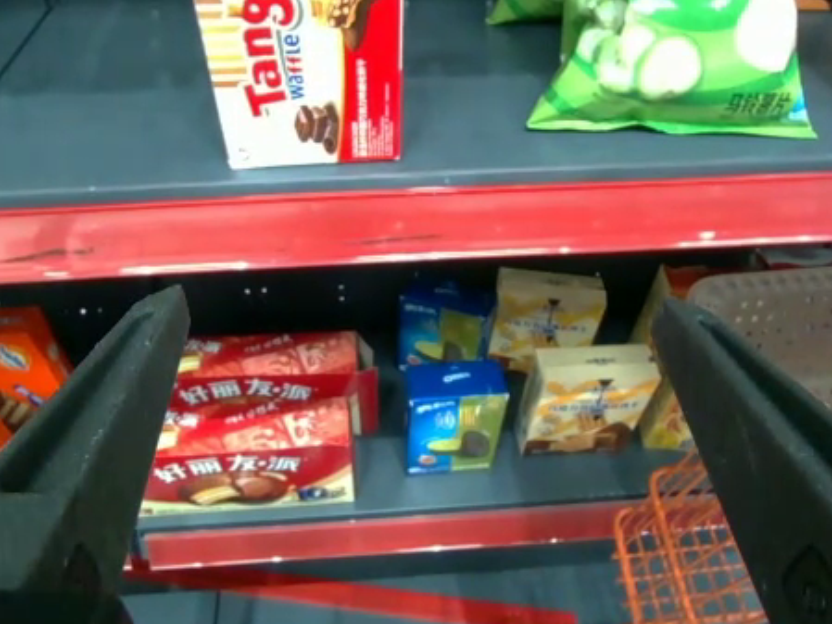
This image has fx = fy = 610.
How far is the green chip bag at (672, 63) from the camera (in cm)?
34.3
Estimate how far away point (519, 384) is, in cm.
68.6
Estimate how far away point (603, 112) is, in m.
0.335
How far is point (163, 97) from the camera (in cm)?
37.4
